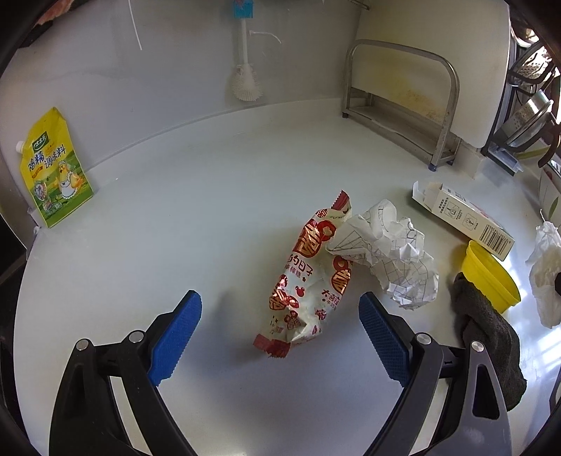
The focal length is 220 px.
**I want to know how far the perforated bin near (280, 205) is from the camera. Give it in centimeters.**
not in view

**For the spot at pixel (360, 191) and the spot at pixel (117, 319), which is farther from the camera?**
the spot at pixel (360, 191)

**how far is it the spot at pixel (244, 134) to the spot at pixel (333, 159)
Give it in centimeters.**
15.6 cm

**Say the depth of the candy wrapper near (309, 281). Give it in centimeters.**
12.5 cm

